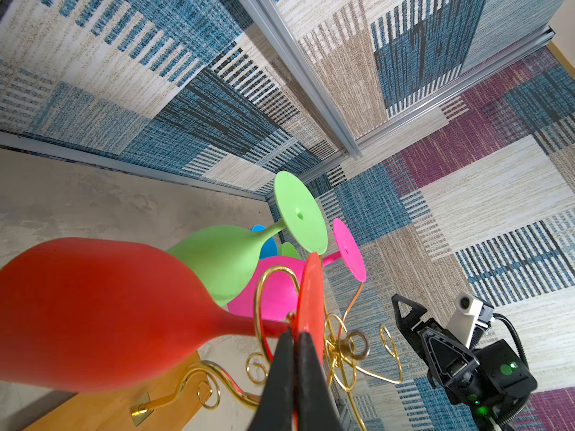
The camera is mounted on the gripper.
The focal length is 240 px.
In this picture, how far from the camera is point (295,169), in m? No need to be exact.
0.87 meters
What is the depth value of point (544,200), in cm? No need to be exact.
60 centimeters
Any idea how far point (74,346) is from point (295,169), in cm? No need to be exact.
79 centimeters
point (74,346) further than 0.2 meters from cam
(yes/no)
No
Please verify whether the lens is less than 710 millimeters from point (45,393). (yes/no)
Yes
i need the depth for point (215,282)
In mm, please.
225 millimeters
